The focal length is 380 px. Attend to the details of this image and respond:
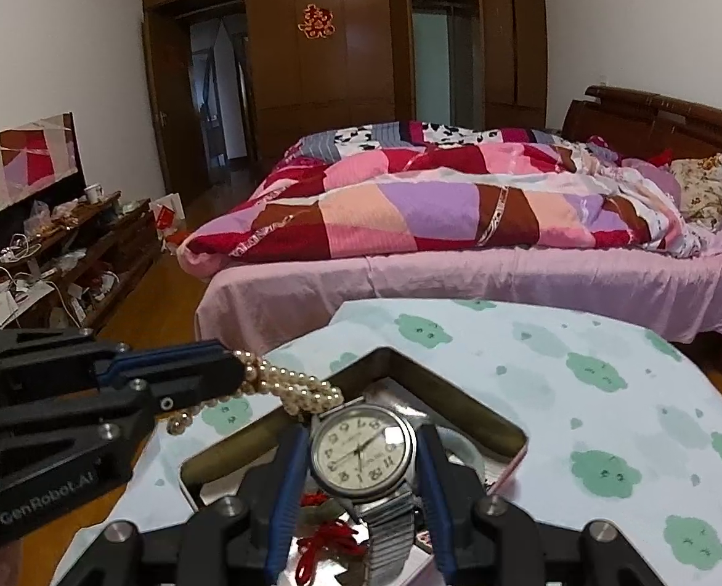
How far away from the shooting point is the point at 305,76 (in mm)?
2797

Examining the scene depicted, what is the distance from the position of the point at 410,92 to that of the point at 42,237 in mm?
2664

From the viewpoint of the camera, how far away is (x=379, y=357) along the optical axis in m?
0.32

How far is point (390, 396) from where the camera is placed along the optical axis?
1.034 feet

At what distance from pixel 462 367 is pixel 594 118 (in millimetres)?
2584

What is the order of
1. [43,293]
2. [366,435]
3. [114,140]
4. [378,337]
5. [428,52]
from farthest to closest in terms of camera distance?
[428,52] → [114,140] → [43,293] → [378,337] → [366,435]

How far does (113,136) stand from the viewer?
7.024 ft

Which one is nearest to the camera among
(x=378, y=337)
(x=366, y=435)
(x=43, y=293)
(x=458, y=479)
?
(x=458, y=479)

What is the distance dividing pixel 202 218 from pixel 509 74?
115.15 inches

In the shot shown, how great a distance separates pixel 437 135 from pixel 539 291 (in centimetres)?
138.5

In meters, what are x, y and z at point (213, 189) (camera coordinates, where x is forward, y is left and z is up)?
(3.813, 1.593, 1.169)

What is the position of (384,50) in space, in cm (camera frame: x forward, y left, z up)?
(272.0, -19.8, 207.4)

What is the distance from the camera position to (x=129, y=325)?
5.175ft

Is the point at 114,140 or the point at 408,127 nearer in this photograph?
the point at 408,127

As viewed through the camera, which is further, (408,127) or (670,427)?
(408,127)

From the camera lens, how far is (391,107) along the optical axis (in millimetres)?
2996

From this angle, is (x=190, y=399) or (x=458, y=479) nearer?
(x=458, y=479)

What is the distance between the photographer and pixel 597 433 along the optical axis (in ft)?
0.85

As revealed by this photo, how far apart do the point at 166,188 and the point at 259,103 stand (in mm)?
1104

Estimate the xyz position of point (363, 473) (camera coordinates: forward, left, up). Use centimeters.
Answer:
(10.2, -0.1, -5.3)

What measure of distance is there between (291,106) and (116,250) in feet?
6.35

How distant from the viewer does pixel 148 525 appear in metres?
0.20

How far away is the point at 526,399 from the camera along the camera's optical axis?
0.30 meters
